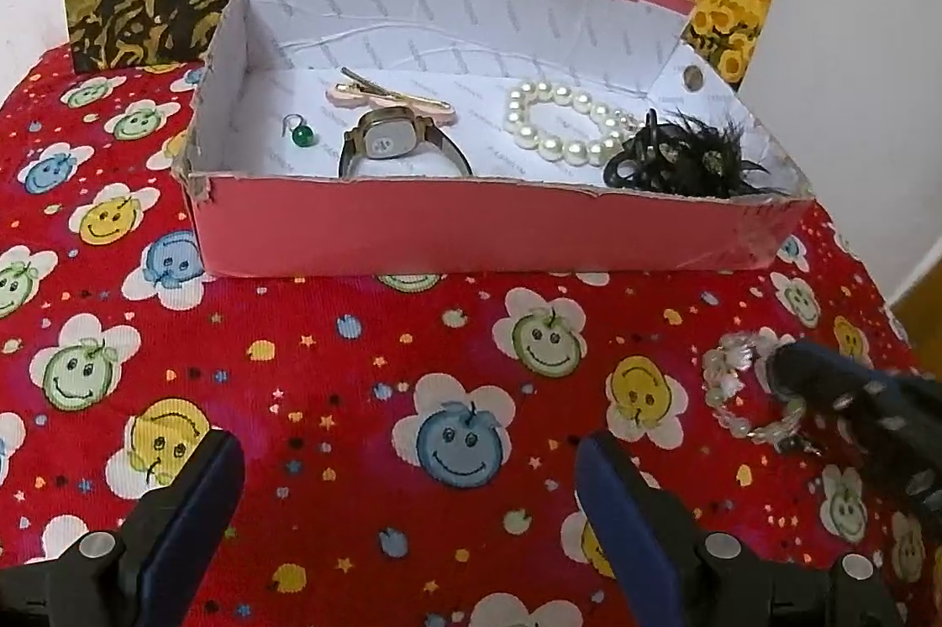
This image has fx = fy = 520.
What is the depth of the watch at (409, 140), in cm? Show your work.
True size ≈ 4.6 cm
Opposite edges: (345, 142), (452, 140)
Size in the image = √((452 - 345)² + (142 - 140)²) = 107 px
Distance = focal length × true size / size in the image = 520 × 4.6 / 107 = 22.4 cm
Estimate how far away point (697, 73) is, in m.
0.28
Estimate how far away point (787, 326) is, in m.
0.21
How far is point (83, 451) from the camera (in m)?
0.13
